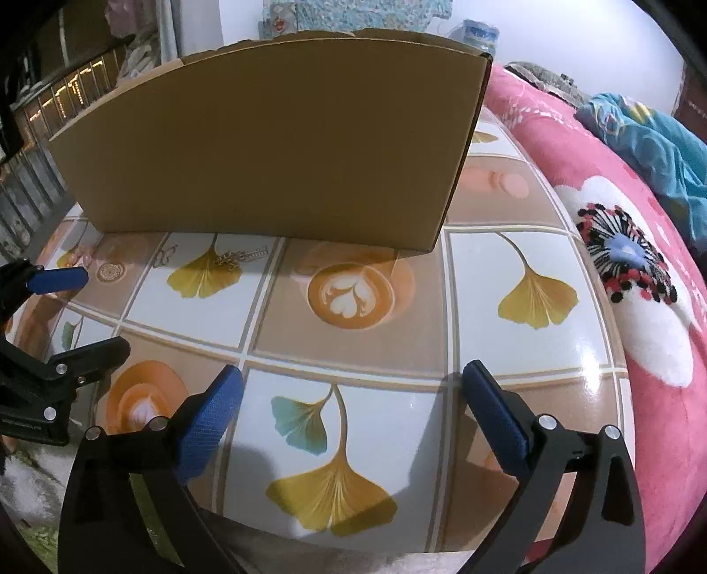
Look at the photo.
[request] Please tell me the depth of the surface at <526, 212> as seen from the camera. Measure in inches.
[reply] That's 6 inches.
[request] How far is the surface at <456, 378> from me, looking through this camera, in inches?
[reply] Estimated at 4 inches.
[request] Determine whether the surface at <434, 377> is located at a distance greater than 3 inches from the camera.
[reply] yes
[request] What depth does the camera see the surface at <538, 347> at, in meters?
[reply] About 0.11 meters.
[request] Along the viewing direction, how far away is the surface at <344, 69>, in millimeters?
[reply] Roughly 73 millimeters.
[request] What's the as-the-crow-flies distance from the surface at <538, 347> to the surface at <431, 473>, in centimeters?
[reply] Close to 8 centimeters.
